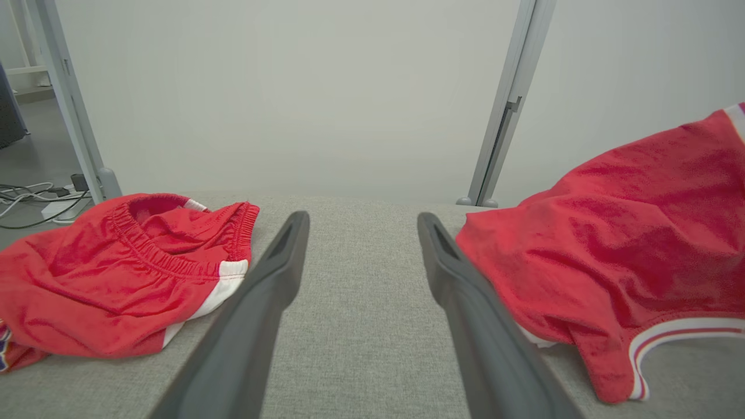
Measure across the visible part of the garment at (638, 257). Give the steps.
True span ≈ 17.3 cm
Endpoints: (594, 158), (675, 339)
Span in pixels = √((675 − 594)² + (339 − 158)²) = 198 px
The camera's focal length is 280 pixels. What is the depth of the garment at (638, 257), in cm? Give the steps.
Distance from the camera = focal length × true span ÷ span in pixels = 280 × 17.3 ÷ 198 = 24.5 cm
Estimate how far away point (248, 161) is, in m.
0.71
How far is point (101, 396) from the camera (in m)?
0.17
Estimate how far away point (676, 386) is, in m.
0.20
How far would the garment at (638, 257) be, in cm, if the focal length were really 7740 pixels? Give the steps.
Distance from the camera = focal length × true span ÷ span in pixels = 7740 × 17.3 ÷ 198 = 676.3 cm
